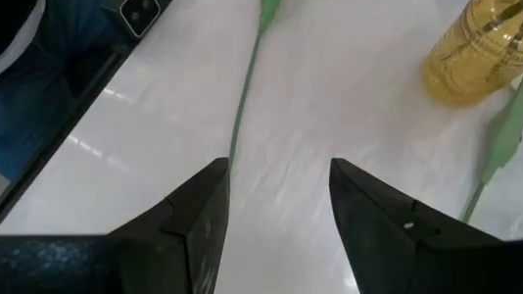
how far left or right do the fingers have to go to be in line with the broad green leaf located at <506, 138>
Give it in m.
Right 0.206m
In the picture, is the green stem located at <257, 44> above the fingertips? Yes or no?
Yes
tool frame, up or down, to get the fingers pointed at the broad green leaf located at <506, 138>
Down
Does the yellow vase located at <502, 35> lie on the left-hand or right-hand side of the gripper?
Right
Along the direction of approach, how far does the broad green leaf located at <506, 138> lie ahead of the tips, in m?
0.147m
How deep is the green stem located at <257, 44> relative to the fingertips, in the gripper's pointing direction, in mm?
240mm
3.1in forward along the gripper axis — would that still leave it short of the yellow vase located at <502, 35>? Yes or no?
Yes
